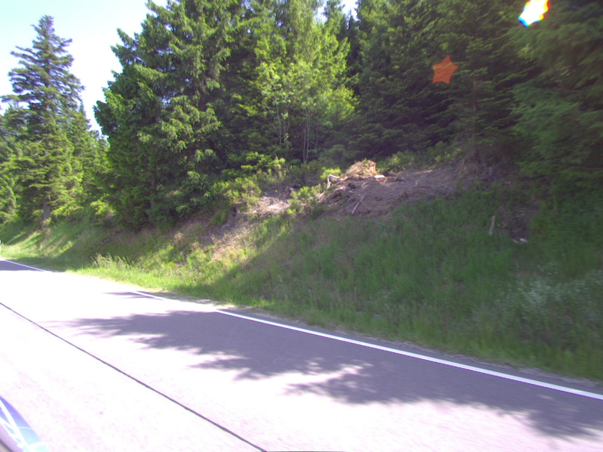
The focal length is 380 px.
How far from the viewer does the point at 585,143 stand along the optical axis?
6103mm

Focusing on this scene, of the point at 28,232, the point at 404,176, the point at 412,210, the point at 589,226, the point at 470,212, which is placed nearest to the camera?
the point at 589,226

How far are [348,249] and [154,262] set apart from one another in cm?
898

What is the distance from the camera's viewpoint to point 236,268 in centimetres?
1152

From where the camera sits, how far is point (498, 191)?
8585mm

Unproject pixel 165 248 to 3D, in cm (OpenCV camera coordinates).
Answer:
(-575, 91, 1591)

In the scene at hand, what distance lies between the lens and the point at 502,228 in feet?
25.9

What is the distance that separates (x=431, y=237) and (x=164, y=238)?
12197 mm

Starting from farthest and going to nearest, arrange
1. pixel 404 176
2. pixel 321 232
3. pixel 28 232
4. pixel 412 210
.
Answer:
pixel 28 232 → pixel 404 176 → pixel 321 232 → pixel 412 210

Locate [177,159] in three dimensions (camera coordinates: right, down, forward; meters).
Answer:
(-5.45, -2.85, 16.54)

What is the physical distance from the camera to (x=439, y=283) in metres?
7.50

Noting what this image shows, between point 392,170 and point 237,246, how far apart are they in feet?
19.6

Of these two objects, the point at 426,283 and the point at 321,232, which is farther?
the point at 321,232

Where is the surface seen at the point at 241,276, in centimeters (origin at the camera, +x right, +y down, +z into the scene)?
(-179, 145, 1119)

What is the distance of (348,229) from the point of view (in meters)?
10.3

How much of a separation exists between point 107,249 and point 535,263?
64.1 ft

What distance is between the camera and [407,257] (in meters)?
8.44

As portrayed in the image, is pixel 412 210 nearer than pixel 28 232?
Yes

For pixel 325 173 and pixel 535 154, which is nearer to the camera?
pixel 535 154

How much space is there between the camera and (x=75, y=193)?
42.7 metres

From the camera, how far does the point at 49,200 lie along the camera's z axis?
37.6 m

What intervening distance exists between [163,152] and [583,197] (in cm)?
1484

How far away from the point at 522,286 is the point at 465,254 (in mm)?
1472
